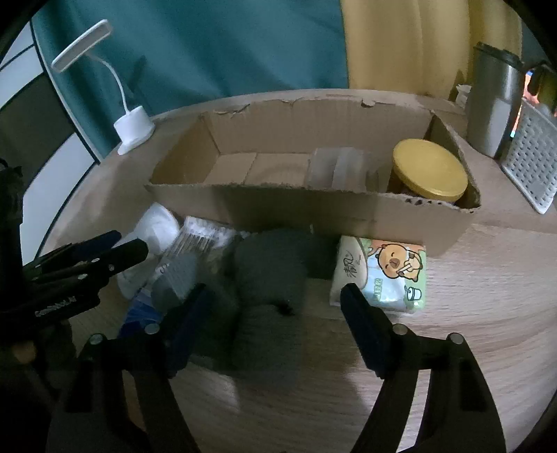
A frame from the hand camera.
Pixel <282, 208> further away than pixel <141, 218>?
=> No.
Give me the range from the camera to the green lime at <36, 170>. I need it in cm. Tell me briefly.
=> This image doesn't seem to have a green lime in it.
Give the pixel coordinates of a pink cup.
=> I'd need a view that shows the pink cup, and this one doesn't.
